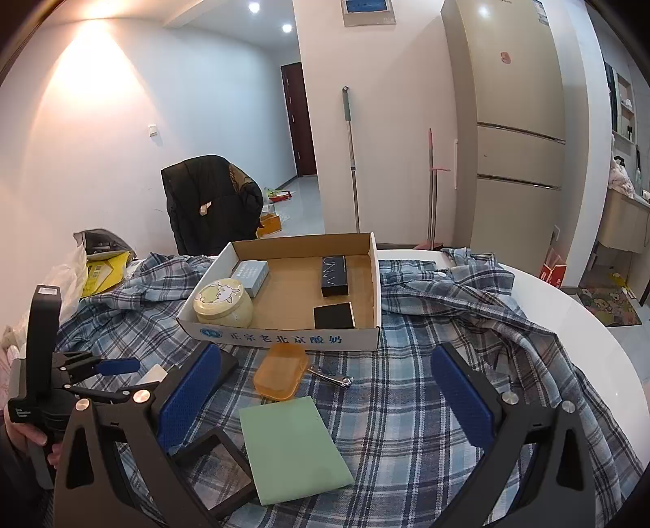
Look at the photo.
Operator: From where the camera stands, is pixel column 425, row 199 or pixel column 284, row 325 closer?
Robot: Pixel column 284, row 325
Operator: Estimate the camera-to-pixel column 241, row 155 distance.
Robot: 2.713 m
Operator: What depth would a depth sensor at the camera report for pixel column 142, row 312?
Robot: 0.342 m
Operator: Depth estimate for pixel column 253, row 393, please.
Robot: 0.221 m
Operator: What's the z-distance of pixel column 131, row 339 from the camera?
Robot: 0.294 m
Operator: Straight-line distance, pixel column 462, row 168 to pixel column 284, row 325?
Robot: 1.386 m
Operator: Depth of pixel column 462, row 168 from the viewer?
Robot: 1.181 m
